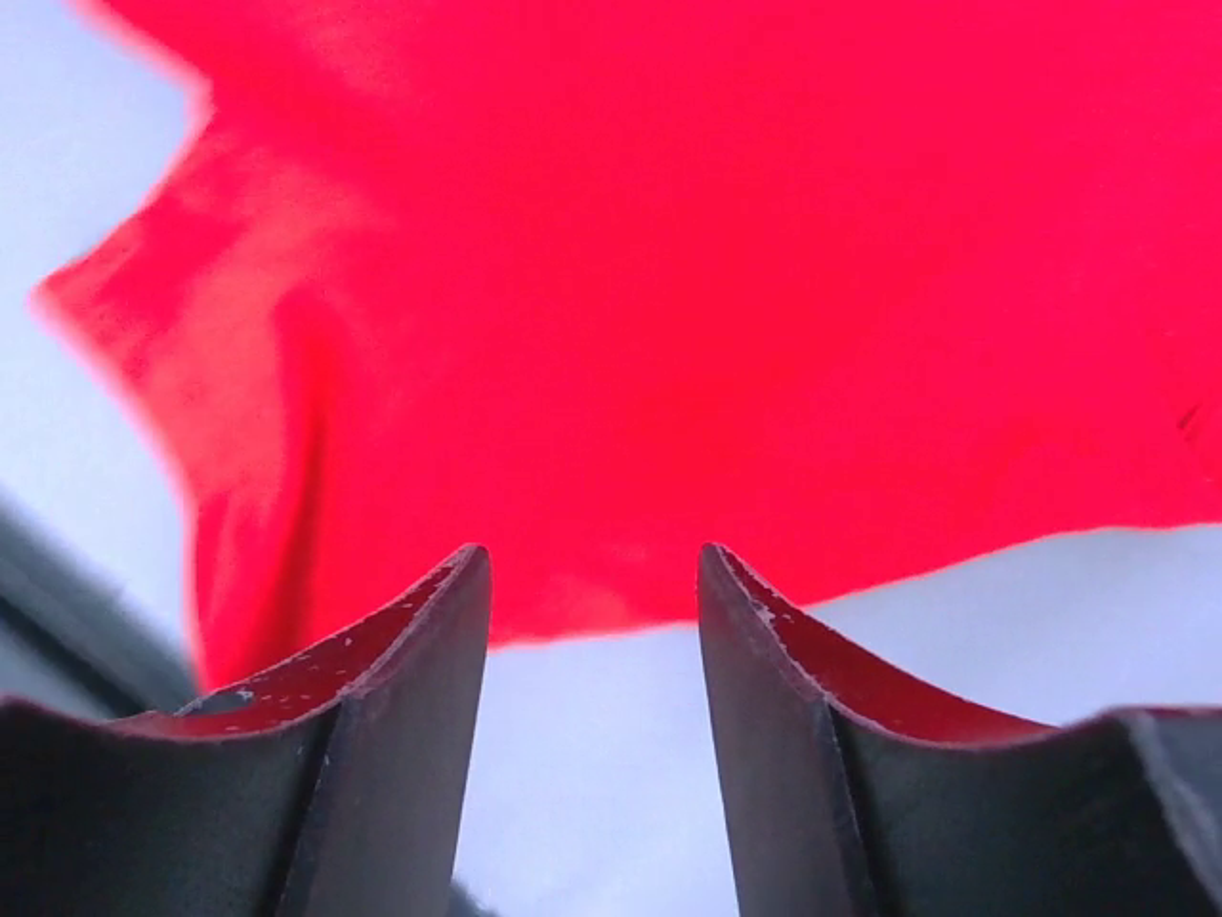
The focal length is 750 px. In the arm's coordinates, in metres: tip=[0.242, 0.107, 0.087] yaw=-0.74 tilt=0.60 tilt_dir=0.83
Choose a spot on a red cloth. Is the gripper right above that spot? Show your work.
Red cloth: pixel (592, 287)
Where the gripper would land: (595, 460)
Offset right in the image ≈ -0.001 m
Offset up in the image ≈ 0.051 m
Image right, in the arm's axes = (cos(yaw), sin(yaw)) = (cos(-0.74), sin(-0.74)) = (0.738, -0.674)
Image up, in the arm's axes = (-sin(yaw), cos(yaw)) = (0.674, 0.738)
Move = offset right × image right + offset up × image up = -0.001 × (0.738, -0.674) + 0.051 × (0.674, 0.738) = (0.034, 0.038) m
Goal = tip + move = (0.242, 0.107) + (0.034, 0.038) = (0.276, 0.145) m
Length of the move = √(0.034² + 0.038²) = 0.051 m
Lined up (within 0.02 m)? 0.051 ≥ 0.02, so no
